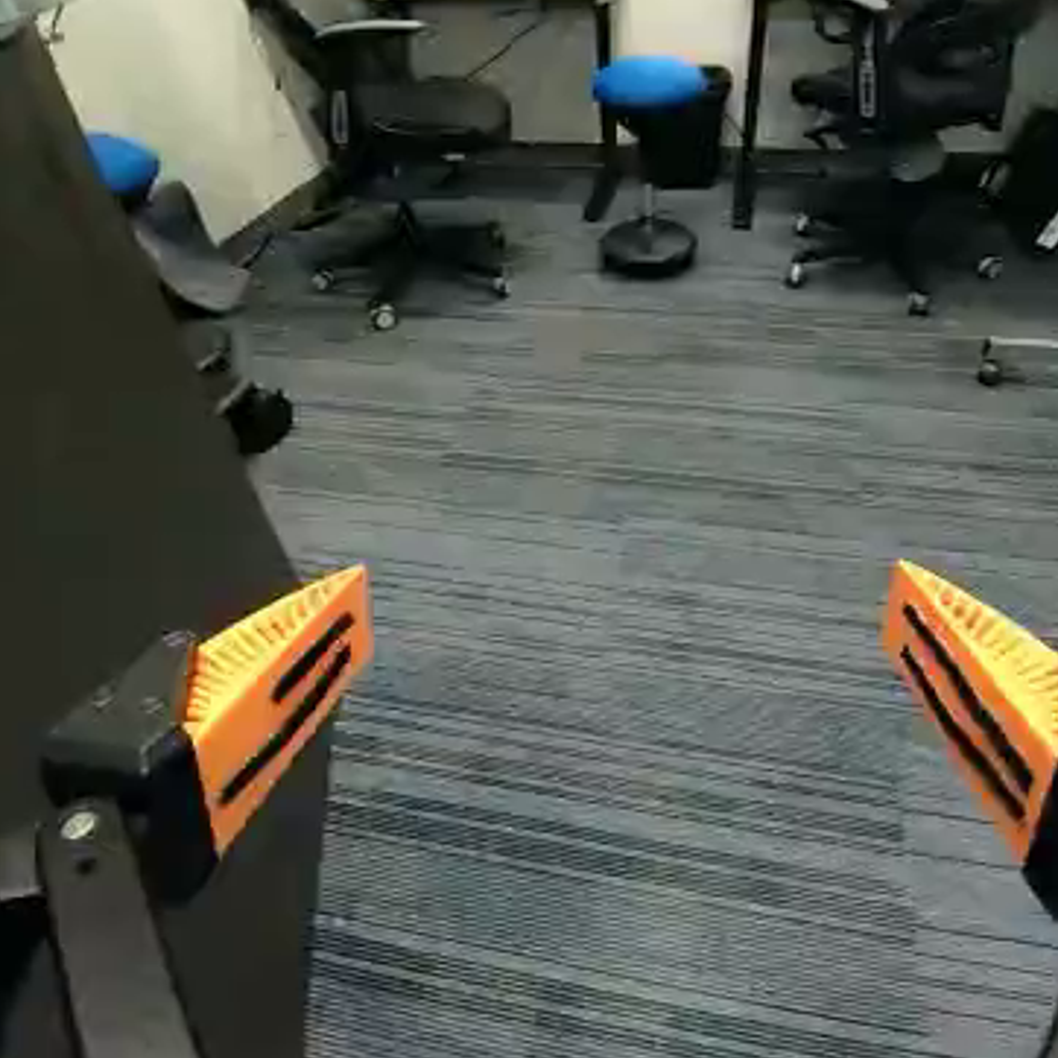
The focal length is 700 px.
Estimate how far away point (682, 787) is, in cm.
101.5
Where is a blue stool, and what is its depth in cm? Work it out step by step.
Pixel: (647, 94)
Endpoints: (650, 56), (650, 276)
Apparent size = 276 − 56 = 220 px
True size ≈ 60.8 cm
Depth = focal length × true size / apparent size = 700 × 60.8 / 220 = 193.5 cm
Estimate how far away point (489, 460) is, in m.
1.579
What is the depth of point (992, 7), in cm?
160.9
